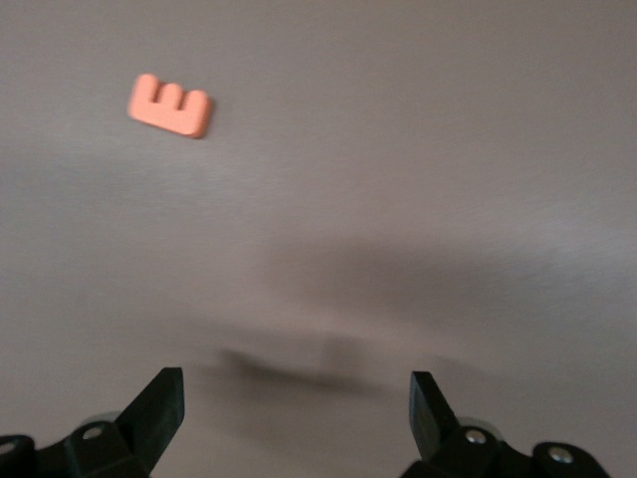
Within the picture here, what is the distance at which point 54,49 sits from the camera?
177mm

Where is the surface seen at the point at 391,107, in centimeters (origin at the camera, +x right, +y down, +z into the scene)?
(3.1, -6.1, 17.3)

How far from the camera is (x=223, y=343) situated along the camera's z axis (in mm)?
181

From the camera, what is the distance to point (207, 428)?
0.604 ft

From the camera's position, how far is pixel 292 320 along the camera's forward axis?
18.0cm

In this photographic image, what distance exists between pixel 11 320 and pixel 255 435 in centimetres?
13.0

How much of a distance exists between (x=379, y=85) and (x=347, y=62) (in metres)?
0.018

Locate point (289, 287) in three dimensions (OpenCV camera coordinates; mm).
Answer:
(-15, 20, 179)

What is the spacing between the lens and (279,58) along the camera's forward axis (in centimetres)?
17.3

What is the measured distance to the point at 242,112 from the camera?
17.5cm

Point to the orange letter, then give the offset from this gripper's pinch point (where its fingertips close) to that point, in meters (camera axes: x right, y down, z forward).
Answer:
(169, 107), offset (-0.057, -0.122, 0.005)

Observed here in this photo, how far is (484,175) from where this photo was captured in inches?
6.80

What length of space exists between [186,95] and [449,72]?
0.119 meters

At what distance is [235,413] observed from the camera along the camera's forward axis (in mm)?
183

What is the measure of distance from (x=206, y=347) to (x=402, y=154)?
0.418 feet
